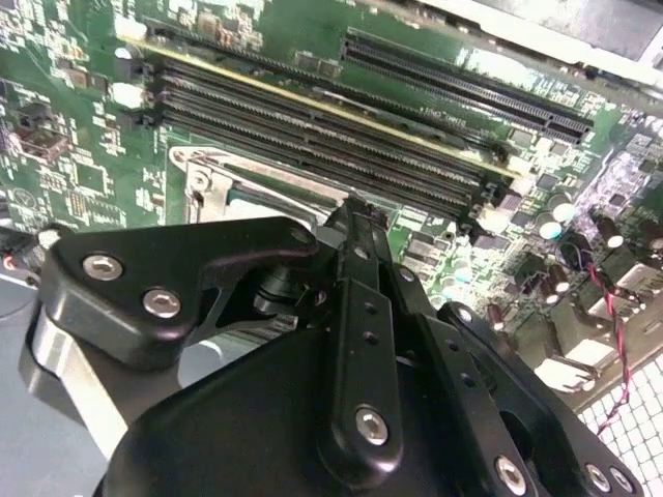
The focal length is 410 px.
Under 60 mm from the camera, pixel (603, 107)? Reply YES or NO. NO
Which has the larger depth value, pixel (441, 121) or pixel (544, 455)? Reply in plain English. Of pixel (441, 121) and pixel (544, 455), the more distant from the viewpoint is pixel (441, 121).
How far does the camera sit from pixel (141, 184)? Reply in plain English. The estimated depth of pixel (141, 184) from the camera is 198 mm.
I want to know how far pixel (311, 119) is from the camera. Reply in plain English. In camera coordinates, pixel (311, 119) has a depth of 160 mm.
